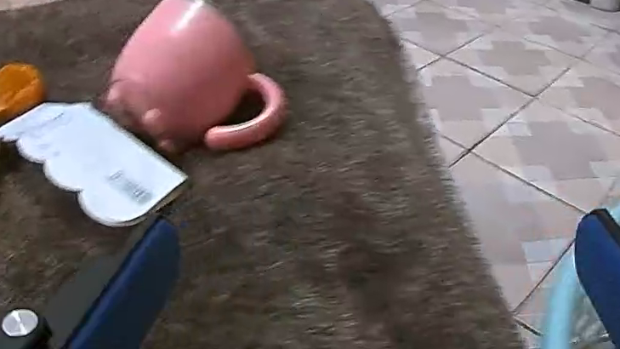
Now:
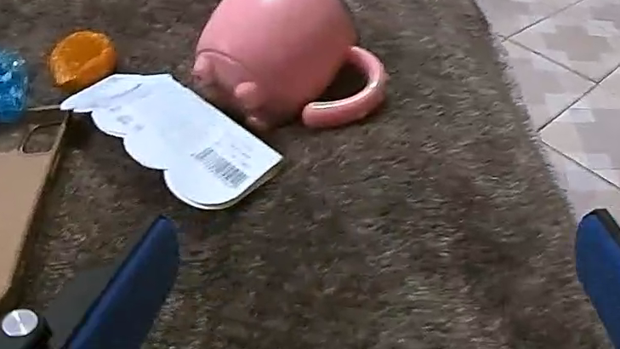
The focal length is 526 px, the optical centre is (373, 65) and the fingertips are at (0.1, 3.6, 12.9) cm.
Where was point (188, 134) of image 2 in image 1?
[103, 158]
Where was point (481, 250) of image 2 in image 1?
[366, 260]
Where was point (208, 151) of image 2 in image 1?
[119, 173]
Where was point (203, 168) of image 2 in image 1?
[114, 189]
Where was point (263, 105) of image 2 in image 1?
[169, 131]
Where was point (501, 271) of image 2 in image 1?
[383, 280]
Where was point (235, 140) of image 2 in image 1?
[144, 163]
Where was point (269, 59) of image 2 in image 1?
[175, 87]
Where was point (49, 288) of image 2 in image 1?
out of view
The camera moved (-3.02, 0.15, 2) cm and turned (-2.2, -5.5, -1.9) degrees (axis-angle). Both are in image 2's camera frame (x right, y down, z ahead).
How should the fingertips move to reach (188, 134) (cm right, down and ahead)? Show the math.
In image 1: (103, 158)
Lens distortion: too large to triangulate
Depth by eye ≈ 23.9 cm
Right of the camera ≈ -8.9 cm
Down from the camera ≈ 3.3 cm
Offset = (right, down, depth) − fingertips = (-8.9, 3.3, 23.9) − (0.1, 3.6, 12.9) = (-9.0, -0.3, 11.0) cm
Between the fingers? no
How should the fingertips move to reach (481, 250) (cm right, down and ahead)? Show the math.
In image 1: (366, 260)
Lens distortion: too large to triangulate
Depth by eye ≈ 21.0 cm
Right of the camera ≈ 4.6 cm
Down from the camera ≈ 7.8 cm
Offset = (right, down, depth) − fingertips = (4.6, 7.8, 21.0) − (0.1, 3.6, 12.9) = (4.5, 4.2, 8.1) cm
Between the fingers? no
